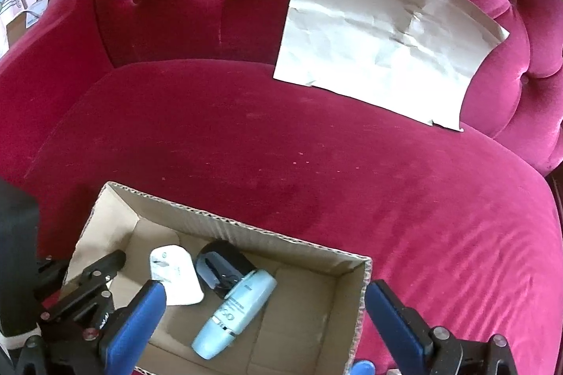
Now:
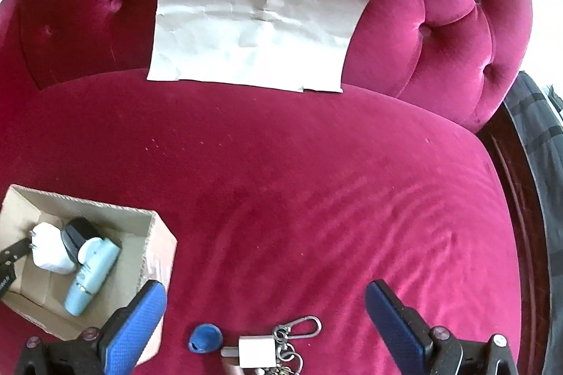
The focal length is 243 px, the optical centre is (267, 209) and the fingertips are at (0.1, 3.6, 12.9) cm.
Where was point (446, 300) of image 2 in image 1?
[519, 334]
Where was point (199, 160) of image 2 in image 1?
[357, 186]
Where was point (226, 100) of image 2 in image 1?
[370, 121]
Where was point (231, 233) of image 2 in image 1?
[391, 269]
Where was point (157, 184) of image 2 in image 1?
[314, 207]
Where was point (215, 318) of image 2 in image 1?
[371, 354]
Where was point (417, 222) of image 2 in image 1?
[512, 265]
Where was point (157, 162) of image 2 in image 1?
[311, 182]
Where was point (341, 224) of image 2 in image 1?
[468, 266]
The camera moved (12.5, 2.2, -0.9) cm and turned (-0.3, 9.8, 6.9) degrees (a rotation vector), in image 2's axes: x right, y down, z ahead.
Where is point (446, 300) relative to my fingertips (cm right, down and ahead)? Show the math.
Same point in image 1: (519, 334)
Lens distortion: too large to triangulate
Depth ≈ 22.8 cm
Right of the camera ≈ 22.6 cm
Down from the camera ≈ 11.5 cm
Offset = (right, down, depth) - fingertips = (22.6, 11.5, 22.8) - (0.1, 3.6, 12.9) = (22.5, 7.9, 9.9) cm
If I closed now, would that point be between the fingertips? no
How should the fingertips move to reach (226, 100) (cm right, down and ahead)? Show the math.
Same point in image 1: (370, 121)
Lens distortion: too large to triangulate
Depth ≈ 30.0 cm
Right of the camera ≈ -5.6 cm
Down from the camera ≈ -14.7 cm
Offset = (right, down, depth) - fingertips = (-5.6, -14.7, 30.0) - (0.1, 3.6, 12.9) = (-5.7, -18.3, 17.1) cm
If I closed now, would that point be between the fingertips? no
